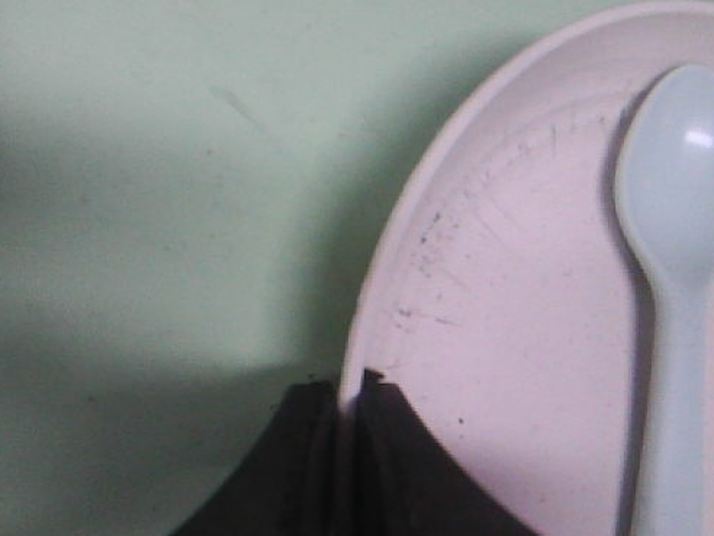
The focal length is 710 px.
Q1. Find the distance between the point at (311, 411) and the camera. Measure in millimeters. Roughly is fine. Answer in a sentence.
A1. I'd estimate 108 millimetres.

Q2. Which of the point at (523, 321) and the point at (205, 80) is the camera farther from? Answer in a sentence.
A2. The point at (523, 321) is further.

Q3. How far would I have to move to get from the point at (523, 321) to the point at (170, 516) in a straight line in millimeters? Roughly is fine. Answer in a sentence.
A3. The distance is about 87 millimetres.

